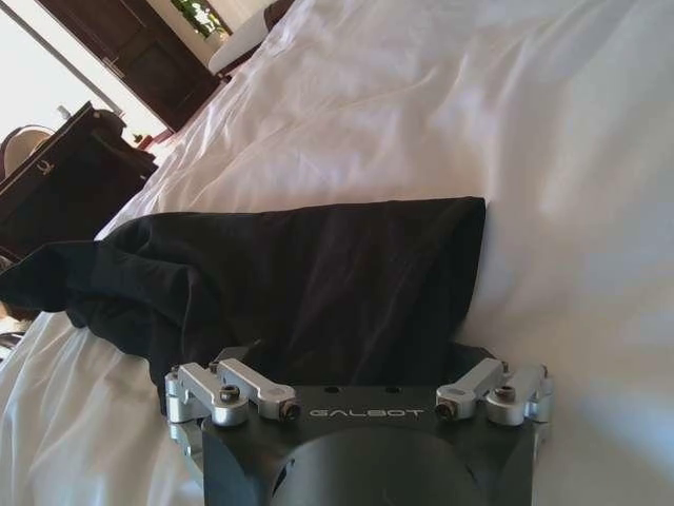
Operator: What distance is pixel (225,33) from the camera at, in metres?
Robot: 4.621 m
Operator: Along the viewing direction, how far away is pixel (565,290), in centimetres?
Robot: 16.6 cm
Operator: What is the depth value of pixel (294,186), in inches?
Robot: 14.2 in
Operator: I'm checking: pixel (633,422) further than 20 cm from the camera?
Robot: no
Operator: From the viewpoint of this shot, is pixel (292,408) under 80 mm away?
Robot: no
